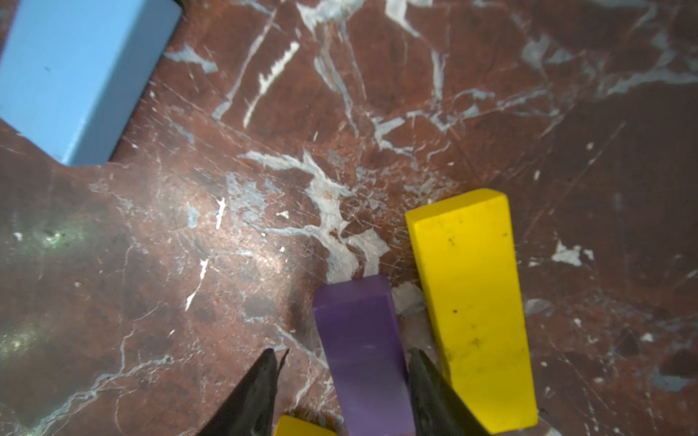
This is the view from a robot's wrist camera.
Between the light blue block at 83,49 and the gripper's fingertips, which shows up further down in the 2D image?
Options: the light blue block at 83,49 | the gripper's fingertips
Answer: the gripper's fingertips
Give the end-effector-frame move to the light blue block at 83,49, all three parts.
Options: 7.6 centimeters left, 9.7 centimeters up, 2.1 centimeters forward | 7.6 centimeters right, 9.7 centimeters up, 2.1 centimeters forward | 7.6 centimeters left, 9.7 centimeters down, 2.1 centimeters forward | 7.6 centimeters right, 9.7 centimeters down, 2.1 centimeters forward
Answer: 7.6 centimeters left, 9.7 centimeters up, 2.1 centimeters forward
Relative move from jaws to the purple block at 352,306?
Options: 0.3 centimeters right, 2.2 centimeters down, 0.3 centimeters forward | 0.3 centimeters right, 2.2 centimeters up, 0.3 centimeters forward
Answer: 0.3 centimeters right, 2.2 centimeters up, 0.3 centimeters forward
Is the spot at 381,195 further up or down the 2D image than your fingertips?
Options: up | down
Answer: up
